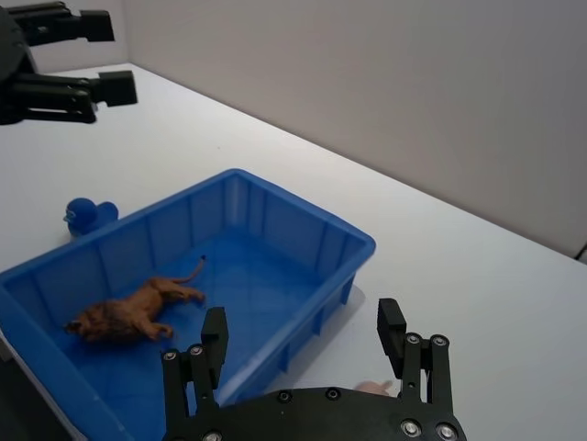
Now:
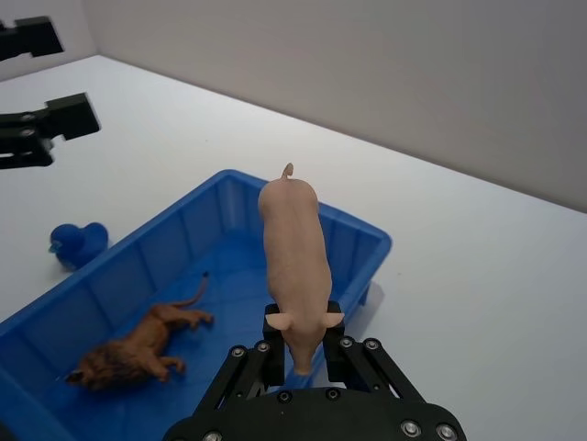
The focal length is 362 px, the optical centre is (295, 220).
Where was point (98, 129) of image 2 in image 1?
[136, 101]
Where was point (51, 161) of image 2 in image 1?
[94, 120]
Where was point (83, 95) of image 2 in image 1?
[130, 72]
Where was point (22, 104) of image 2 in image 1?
hidden
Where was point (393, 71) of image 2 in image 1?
[397, 105]
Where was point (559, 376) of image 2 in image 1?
[518, 389]
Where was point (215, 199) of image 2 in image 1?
[220, 193]
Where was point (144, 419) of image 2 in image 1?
[129, 375]
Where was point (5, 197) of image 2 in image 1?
[26, 172]
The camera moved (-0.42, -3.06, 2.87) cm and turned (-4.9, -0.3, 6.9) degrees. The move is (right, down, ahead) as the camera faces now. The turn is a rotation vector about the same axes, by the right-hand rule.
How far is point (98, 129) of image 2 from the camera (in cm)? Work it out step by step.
Same point in image 1: (136, 101)
Lens distortion: small
Without the rotation = (136, 101) rotated by (4.9, 0.3, -6.9) degrees = (118, 87)
Shift in y = 87 - 129 = -42 px
Pixels from centre = 87 - 220 = -133 px
Depth = (focal length × move down - pixels from centre × move ahead) / shift = (362 × (-3.06) - (-133) × 2.87) / (-42) = (-1107.72 - (-381.71)) / (-42) = -726.01 / (-42) = 17.3 cm
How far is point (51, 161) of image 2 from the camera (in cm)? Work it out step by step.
Same point in image 1: (94, 120)
Lens distortion: small
Without the rotation = (94, 120) rotated by (4.9, 0.3, -6.9) degrees = (79, 112)
Shift in y = 112 - 161 = -49 px
Pixels from centre = 112 - 220 = -108 px
Depth = (focal length × move down - pixels from centre × move ahead) / shift = (362 × (-3.06) - (-108) × 2.87) / (-49) = (-1107.72 - (-309.96)) / (-49) = -797.76 / (-49) = 16.3 cm
